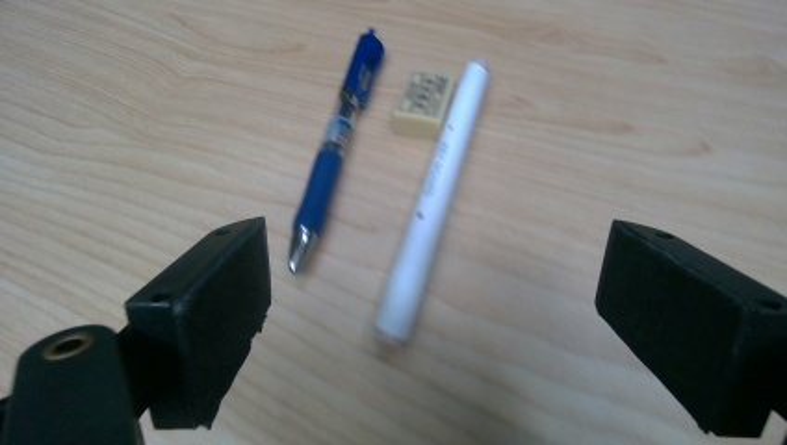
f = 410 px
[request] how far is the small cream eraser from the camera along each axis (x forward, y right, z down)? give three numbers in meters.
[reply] 0.185, 0.014, -0.060
